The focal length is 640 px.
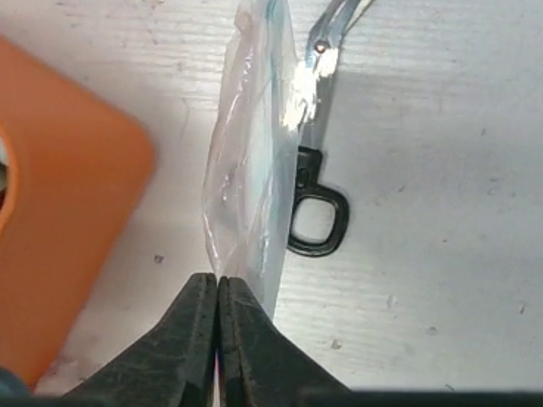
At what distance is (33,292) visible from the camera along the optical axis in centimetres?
24.1

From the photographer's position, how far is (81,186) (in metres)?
0.23

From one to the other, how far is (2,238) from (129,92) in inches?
5.22

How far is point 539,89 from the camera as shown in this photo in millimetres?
269

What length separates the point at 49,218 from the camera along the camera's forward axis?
0.21 meters

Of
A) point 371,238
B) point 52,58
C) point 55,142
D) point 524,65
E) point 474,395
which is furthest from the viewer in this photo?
point 52,58

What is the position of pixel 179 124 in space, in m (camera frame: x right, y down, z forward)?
(-0.044, -0.037, 0.302)

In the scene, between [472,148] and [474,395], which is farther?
[472,148]

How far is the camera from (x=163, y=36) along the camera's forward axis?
29.8 cm

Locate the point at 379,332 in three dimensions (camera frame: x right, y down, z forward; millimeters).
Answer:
(49, 59, 294)

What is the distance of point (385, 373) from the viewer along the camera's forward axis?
0.30m

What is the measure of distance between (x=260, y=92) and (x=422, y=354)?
0.605 ft

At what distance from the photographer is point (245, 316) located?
0.11 meters

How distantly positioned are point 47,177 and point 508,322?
7.89 inches

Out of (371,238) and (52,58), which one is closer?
(371,238)

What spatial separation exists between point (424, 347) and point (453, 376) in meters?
0.02

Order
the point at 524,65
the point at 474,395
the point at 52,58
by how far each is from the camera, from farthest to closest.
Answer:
1. the point at 52,58
2. the point at 524,65
3. the point at 474,395

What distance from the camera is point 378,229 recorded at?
0.29m

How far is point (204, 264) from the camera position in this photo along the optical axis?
0.31 metres

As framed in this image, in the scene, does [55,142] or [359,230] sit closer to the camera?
[55,142]

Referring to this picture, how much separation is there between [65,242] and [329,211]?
0.12 m

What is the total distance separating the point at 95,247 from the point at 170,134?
6.5 centimetres

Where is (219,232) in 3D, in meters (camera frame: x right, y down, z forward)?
(-0.013, 0.007, 0.159)
